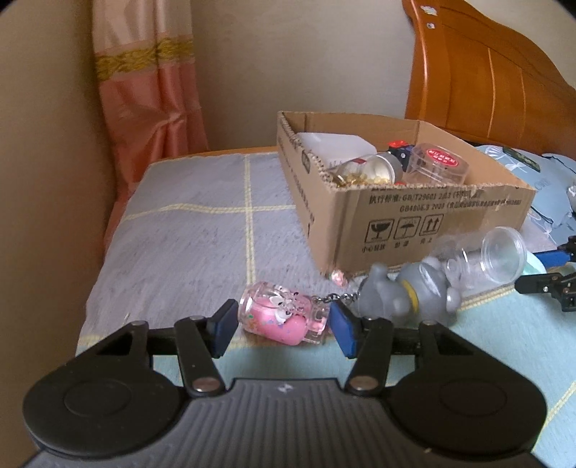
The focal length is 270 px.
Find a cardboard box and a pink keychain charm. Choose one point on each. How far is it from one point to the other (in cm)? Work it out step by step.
Cardboard box: at (355, 228), depth ≈ 17.0 cm
Pink keychain charm: at (284, 315), depth ≈ 13.3 cm
Offset across the image ≈ 6.5 cm
Depth offset = 17.0 − 13.3 = 3.7 cm
Straight-line distance = √(offset across the image² + depth offset²) = √(6.5² + 3.7²) = 7.5 cm
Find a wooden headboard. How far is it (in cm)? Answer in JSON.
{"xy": [481, 81], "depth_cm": 64.5}
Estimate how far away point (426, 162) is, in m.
0.257
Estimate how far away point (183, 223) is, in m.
0.242
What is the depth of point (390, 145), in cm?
34.2
